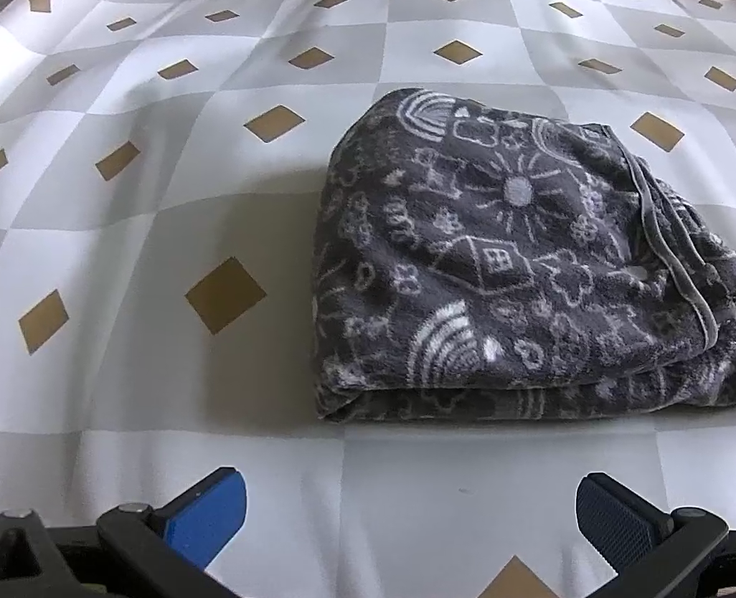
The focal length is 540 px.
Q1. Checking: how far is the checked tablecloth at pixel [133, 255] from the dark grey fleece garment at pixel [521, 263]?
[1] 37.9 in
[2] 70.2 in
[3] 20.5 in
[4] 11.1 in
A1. 4

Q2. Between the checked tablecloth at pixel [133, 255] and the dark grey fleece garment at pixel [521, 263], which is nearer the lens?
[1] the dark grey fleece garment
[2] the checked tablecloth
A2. 1

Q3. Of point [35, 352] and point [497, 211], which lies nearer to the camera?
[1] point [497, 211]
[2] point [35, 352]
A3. 1

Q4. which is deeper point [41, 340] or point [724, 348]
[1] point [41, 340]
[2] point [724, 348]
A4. 1

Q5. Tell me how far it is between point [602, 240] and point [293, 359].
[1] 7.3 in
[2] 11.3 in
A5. 1

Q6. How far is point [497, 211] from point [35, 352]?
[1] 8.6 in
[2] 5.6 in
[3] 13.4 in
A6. 3

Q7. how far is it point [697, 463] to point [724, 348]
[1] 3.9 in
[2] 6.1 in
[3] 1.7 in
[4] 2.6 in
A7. 4

